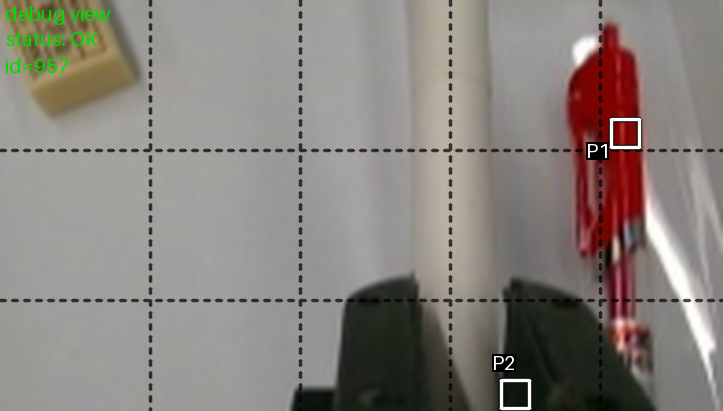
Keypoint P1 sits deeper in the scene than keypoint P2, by 9.2cm.
